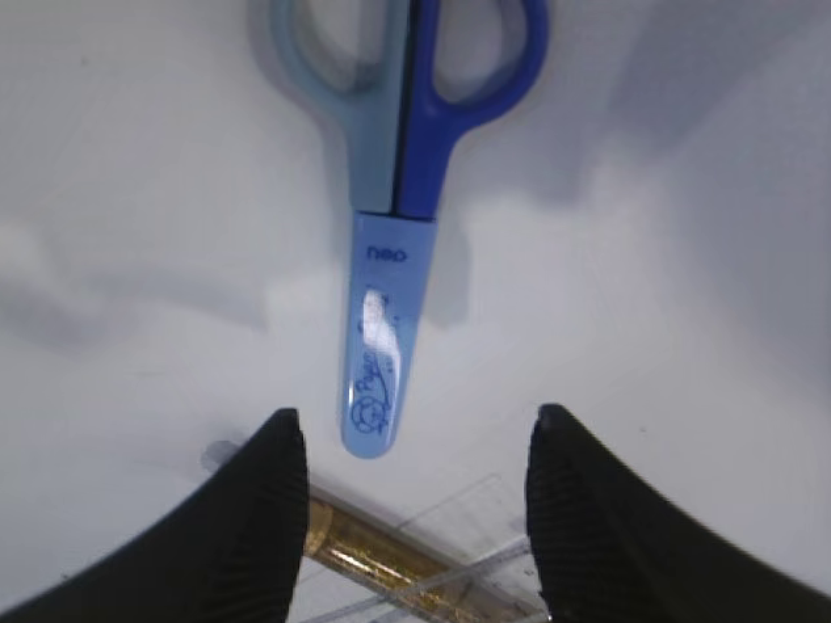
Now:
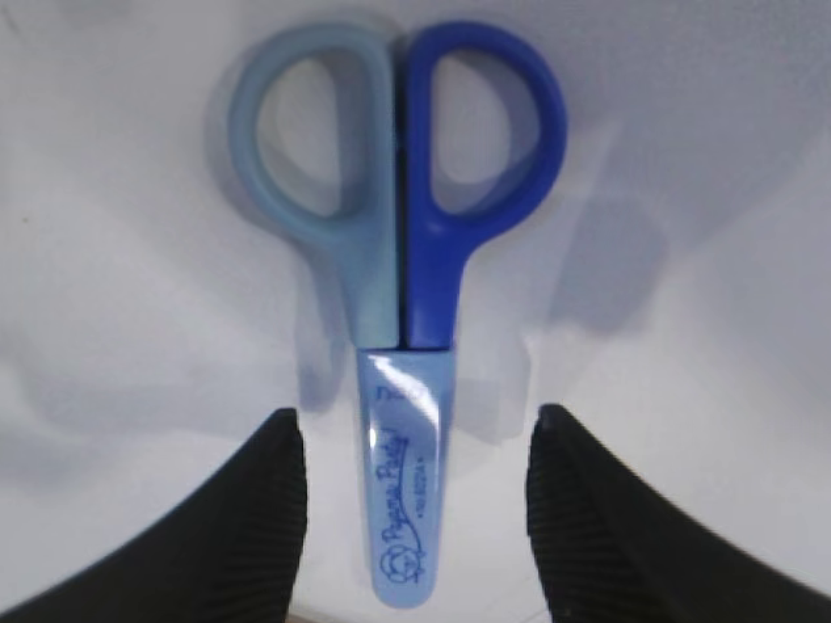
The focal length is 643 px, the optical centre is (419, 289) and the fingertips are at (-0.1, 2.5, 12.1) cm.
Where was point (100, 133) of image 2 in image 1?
out of view
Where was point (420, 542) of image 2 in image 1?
[388, 395]
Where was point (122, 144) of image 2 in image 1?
out of view
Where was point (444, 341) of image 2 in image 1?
[428, 213]
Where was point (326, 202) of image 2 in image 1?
[342, 78]
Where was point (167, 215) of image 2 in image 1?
[206, 69]
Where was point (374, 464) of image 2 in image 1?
[357, 318]
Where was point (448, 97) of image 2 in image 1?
out of view
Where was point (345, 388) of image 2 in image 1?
[340, 245]
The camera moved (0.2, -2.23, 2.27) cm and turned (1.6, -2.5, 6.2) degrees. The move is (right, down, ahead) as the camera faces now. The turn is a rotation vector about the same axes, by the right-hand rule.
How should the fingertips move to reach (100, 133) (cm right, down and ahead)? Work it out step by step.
Match in image 1: out of view, so can't triangulate
Depth by eye ≈ 10.4 cm
Right of the camera = (x - centre x) · depth / focal length = (100 - 419) · 10.4 / 643 = -5.2 cm
Down from the camera = (y - centre y) · depth / focal length = (133 - 289) · 10.4 / 643 = -2.5 cm
Offset = (right, down, depth) - fingertips = (-5.2, -2.5, 10.4) - (-0.1, 2.5, 12.1) = (-5.1, -5.0, -1.7) cm
Would closing now pinch that exact spot? no
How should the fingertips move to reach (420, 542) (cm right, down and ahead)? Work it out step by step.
Match in image 1: (388, 395)
Lens distortion: small
With the camera's turn undone = (388, 395) rotated by (-1.6, 2.5, -6.2) degrees = (429, 415)
Disparity in y = 415 - 542 = -127 px
Pixels from centre = 415 - 289 = 126 px
Depth = (focal length · move down - pixels from centre · move ahead) / disparity = (643 · (-2.23) - 126 · 2.27) / (-127) = (-1433.89 - 286.02) / (-127) = -1719.91 / (-127) = 13.5 cm
Right of the camera = (x - centre x) · depth / focal length = (420 - 419) · 13.5 / 643 = 0.0 cm
Down from the camera = (y - centre y) · depth / focal length = (542 - 289) · 13.5 / 643 = 5.3 cm
Offset = (right, down, depth) - fingertips = (0.0, 5.3, 13.5) - (-0.1, 2.5, 12.1) = (0.1, 2.8, 1.4) cm
Would closing now pinch that exact spot? no
